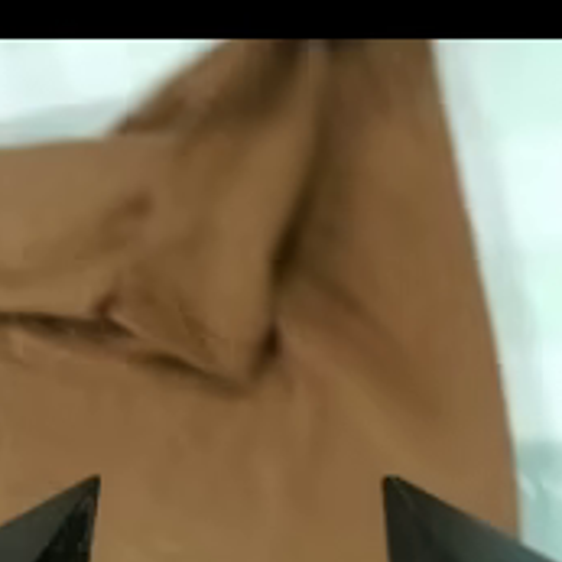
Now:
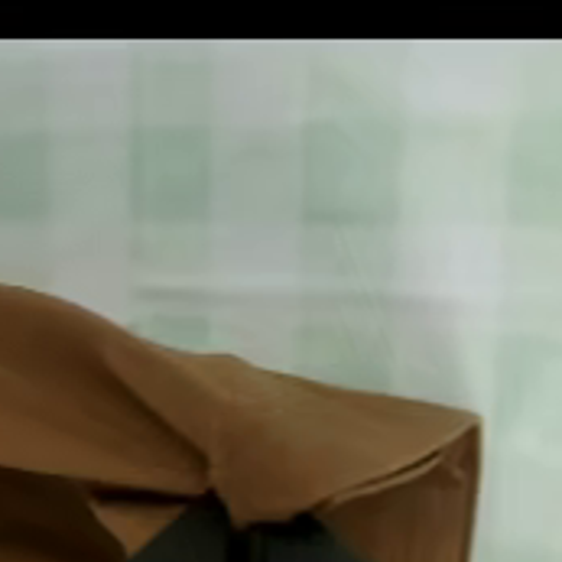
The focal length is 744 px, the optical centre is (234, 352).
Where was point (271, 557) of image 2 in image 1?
on the gripper
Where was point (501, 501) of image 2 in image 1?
[501, 211]
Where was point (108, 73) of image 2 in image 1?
out of view
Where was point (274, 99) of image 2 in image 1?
out of view
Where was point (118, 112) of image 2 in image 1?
out of view
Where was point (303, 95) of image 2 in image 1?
out of view
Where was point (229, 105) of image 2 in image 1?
out of view
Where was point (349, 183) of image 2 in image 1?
out of view
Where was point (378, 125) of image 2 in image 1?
out of view
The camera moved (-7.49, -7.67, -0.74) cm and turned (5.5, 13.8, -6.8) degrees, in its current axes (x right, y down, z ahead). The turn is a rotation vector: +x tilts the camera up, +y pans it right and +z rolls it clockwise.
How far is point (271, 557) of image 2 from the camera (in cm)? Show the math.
Same point in image 1: it moves with the camera, so can't triangulate
Depth by eye ≈ 14.8 cm
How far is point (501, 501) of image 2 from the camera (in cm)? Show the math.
Same point in image 1: (501, 211)
Lens distortion: small
With the camera's turn undone = (501, 211) rotated by (-5.5, -13.8, 6.8) degrees = (319, 310)
Disparity in y = 310 − 501 = -191 px
Pixels from centre = 310 − 352 = -42 px
Depth = (focal length × move down − pixels from centre × move ahead) ÷ disparity = (744 × (-7.67) − (-42) × (-0.74)) ÷ (-191) = (-5706.48 − 31.08) ÷ (-191) = -5737.56 ÷ (-191) = 30.0 cm
